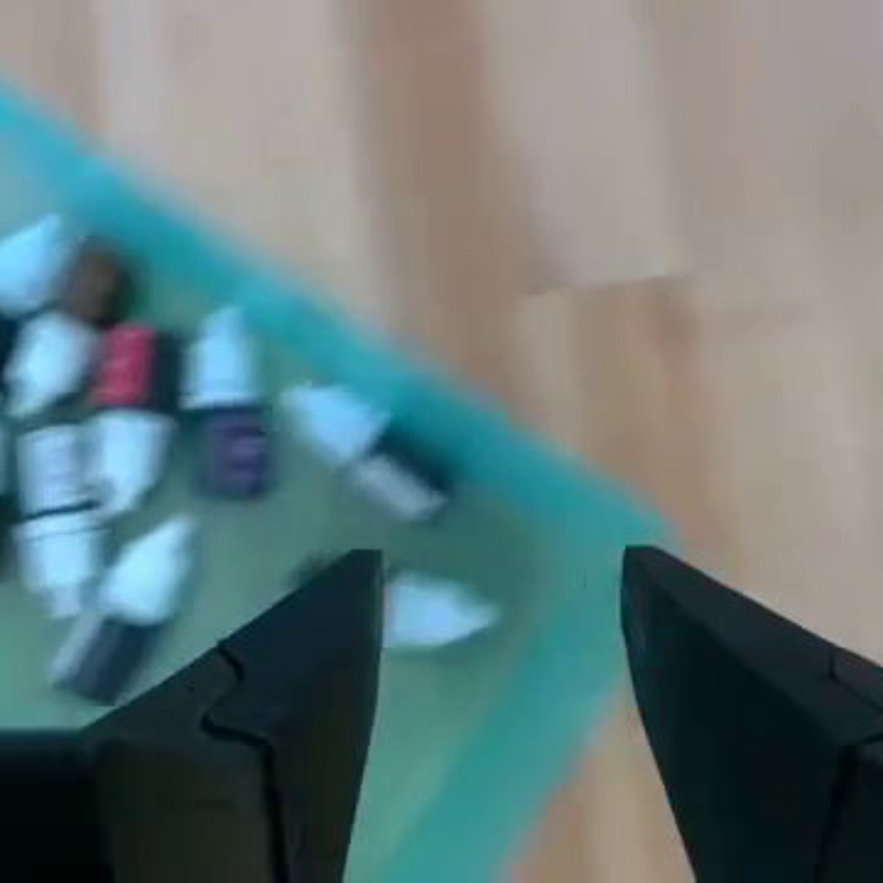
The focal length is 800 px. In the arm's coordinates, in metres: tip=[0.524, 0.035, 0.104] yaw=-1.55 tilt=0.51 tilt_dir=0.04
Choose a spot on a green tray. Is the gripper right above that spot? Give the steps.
Green tray: at (558, 658)
Where the gripper would land: (478, 583)
Error right in the picture ≈ 0.021 m
Error up in the picture ≈ -0.019 m
Picture right, in the arm's axes = (cos(yaw), sin(yaw)) = (cos(-1.55), sin(-1.55)) = (0.021, -1.000)
Picture up, in the arm's axes = (-sin(yaw), cos(yaw)) = (1.000, 0.021)
Move = error right * picture right + error up * picture up = 0.021 * (0.021, -1.000) + (-0.019) * (1.000, 0.021) = (-0.019, -0.021) m
New position = tip + move = (0.524, 0.035) + (-0.019, -0.021) = (0.505, 0.014) m
Length of the move = sqrt((-0.019)^2 + (-0.021)^2) = 0.028 m
Lined up (within 0.02 m)? 0.028 >= 0.02, so no
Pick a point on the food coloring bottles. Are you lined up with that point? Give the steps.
Food coloring bottles: at (62, 467)
Where the gripper would land: (478, 583)
Error right in the picture ≈ -0.102 m
Error up in the picture ≈ 0.028 m
Picture right, in the arm's axes = (cos(yaw), sin(yaw)) = (cos(-1.55), sin(-1.55)) = (0.021, -1.000)
Picture up, in the arm's axes = (-sin(yaw), cos(yaw)) = (1.000, 0.021)
Move = error right * picture right + error up * picture up = -0.102 * (0.021, -1.000) + 0.028 * (1.000, 0.021) = (0.026, 0.103) m
New position = tip + move = (0.524, 0.035) + (0.026, 0.103) = (0.550, 0.138) m
Length of the move = sqrt(0.026^2 + 0.103^2) = 0.106 m
Lined up (within 0.02 m)? 0.106 >= 0.02, so no
